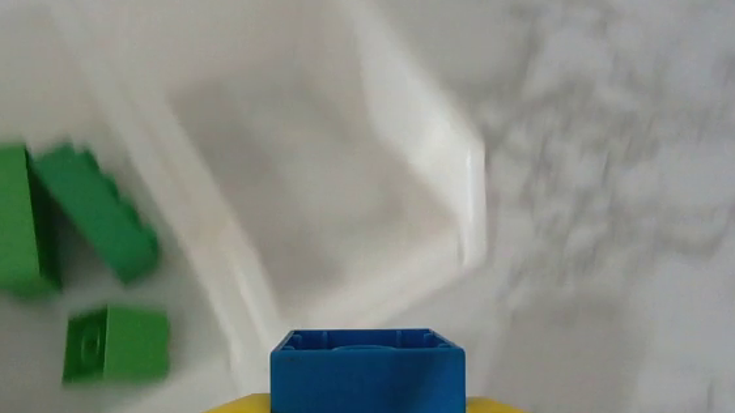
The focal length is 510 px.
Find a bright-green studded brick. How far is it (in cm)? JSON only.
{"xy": [118, 343], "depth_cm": 20.8}
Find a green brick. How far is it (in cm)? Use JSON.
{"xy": [85, 192], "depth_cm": 22.3}
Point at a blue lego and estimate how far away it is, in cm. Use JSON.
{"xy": [368, 404], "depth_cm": 8.1}
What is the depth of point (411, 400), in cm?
8.1
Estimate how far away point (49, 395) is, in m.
0.223
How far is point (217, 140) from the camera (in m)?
0.279
